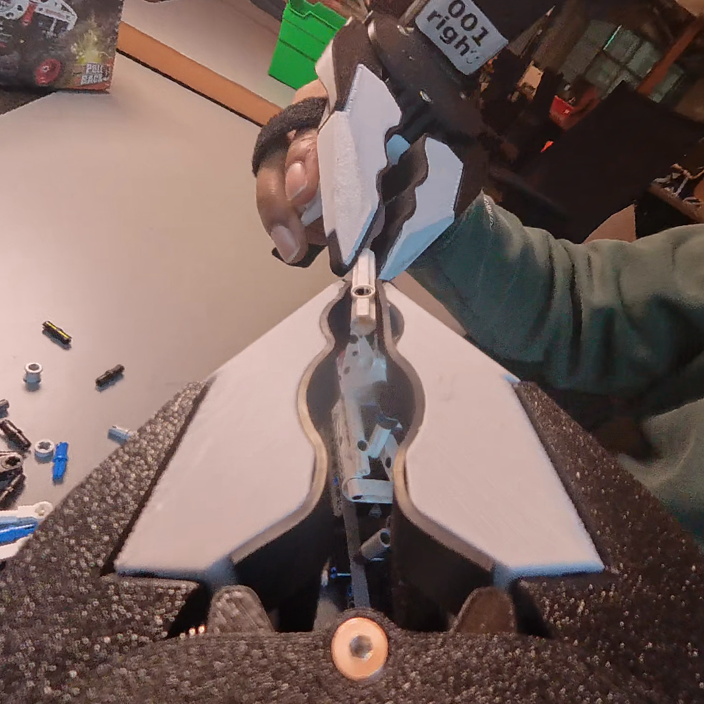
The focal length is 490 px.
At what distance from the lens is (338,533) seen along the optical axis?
0.249 m

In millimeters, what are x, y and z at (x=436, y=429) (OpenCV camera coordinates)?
(15, 14, 86)

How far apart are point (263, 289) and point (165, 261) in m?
0.075

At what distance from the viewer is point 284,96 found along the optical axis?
67.0 centimetres

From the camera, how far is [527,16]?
211mm

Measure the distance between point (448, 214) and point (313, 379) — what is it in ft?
0.410

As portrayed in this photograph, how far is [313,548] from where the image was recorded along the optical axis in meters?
0.072

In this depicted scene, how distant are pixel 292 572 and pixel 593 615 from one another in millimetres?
40

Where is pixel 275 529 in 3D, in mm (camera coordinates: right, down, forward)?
(-11, 25, 70)

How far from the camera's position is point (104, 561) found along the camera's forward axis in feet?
0.219

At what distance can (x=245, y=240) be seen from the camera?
0.432 meters

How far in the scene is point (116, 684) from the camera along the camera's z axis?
5.1 centimetres

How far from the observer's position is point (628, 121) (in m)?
1.274
